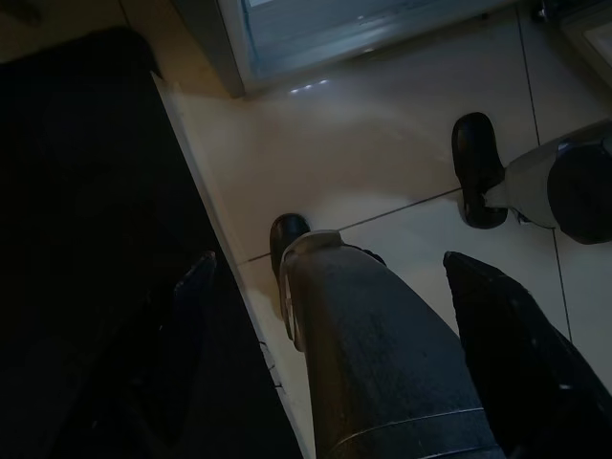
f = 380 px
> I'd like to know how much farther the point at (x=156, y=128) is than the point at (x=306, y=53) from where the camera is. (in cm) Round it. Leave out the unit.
8
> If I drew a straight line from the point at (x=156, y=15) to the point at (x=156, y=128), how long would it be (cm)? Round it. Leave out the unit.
16
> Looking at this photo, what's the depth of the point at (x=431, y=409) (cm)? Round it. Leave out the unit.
12
